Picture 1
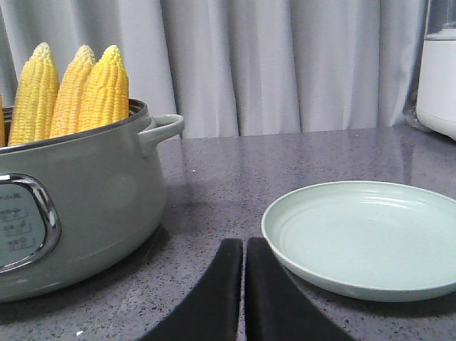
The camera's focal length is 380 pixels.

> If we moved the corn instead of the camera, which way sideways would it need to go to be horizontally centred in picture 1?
right
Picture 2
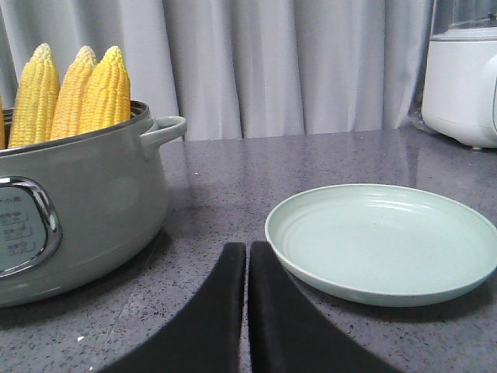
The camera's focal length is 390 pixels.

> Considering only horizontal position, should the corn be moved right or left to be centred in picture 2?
right
